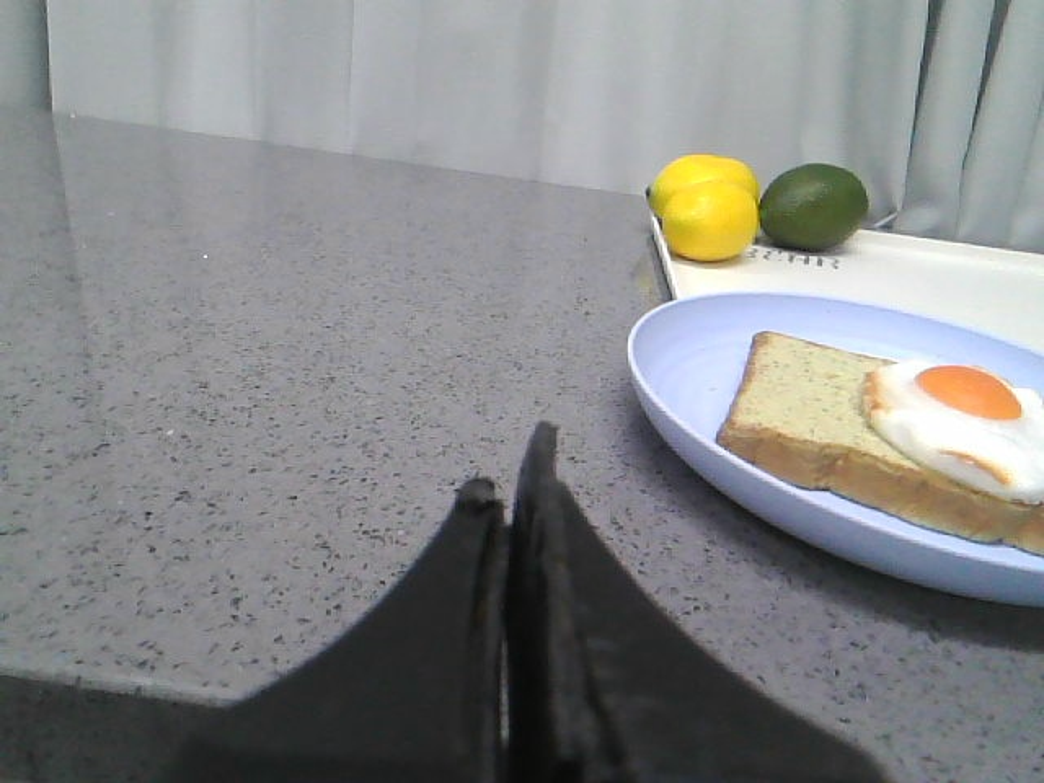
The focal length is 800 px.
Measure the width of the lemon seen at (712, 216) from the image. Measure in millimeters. 65
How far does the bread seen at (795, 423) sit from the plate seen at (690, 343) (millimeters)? 94
